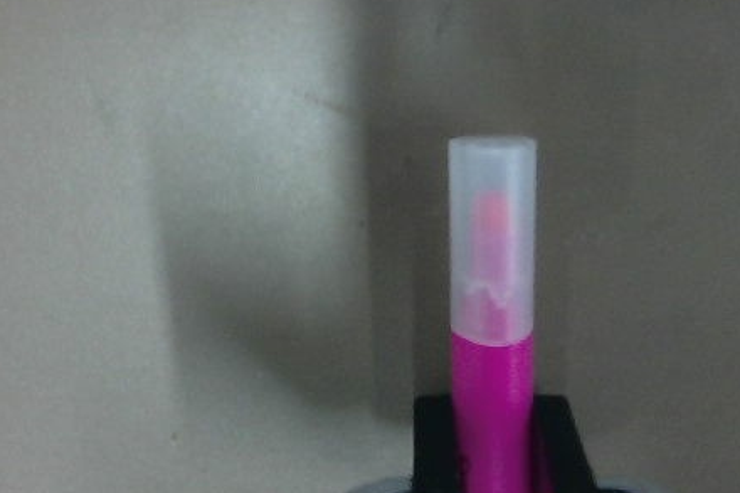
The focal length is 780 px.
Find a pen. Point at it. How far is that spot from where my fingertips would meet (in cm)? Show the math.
Where the fingertips would meet: at (490, 446), depth ≈ 16.0 cm
Pen: at (490, 170), depth ≈ 13.4 cm
Forward = object depth - fingertip depth = 13.4 - 16.0 = -2.6 cm
Right of the fingertips ≈ -0.2 cm
Down from the fingertips ≈ -5.7 cm
Distance = √(forward² + right² + down²) = √((-2.6)² + (-0.2)² + (-5.7)²) = 6.3 cm
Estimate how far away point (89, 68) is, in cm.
14.2
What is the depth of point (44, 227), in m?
0.147
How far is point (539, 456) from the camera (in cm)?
13.4
